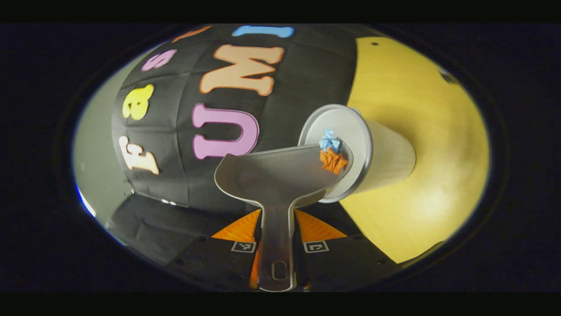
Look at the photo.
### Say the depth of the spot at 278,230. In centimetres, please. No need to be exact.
The camera is 10 centimetres from the spot at 278,230.

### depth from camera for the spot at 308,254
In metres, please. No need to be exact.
Looks like 0.06 metres.

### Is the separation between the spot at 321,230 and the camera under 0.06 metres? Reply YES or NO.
NO

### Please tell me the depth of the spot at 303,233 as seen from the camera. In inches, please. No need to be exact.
Looks like 4 inches.

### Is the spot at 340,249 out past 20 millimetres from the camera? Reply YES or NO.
YES

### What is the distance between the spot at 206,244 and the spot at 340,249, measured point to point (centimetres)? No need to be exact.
About 8 centimetres.

